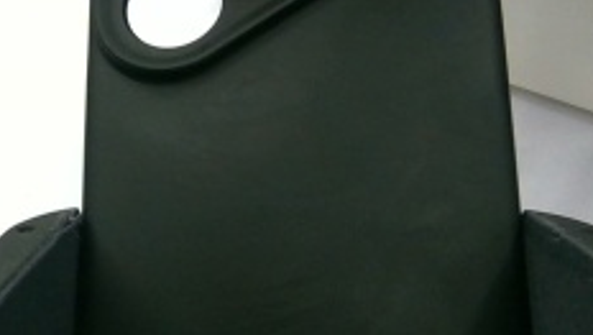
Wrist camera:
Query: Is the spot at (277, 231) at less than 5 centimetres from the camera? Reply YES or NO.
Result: NO
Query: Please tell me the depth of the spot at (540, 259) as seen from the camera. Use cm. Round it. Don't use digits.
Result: nine centimetres
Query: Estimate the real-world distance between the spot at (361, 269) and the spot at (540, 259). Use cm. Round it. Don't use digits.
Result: three centimetres
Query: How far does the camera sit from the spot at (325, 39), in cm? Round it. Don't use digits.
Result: ten centimetres
